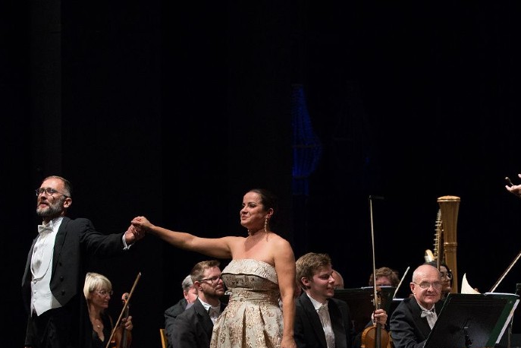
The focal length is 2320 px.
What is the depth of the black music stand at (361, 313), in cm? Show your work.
Opposite edges: (334, 297), (392, 297)
Actual size ≈ 34.4 cm
Size in the image = 392 − 334 = 58 px
Distance from the camera = focal length × actual size ÷ size in the image = 2320 × 34.4 ÷ 58 = 1376.0 cm
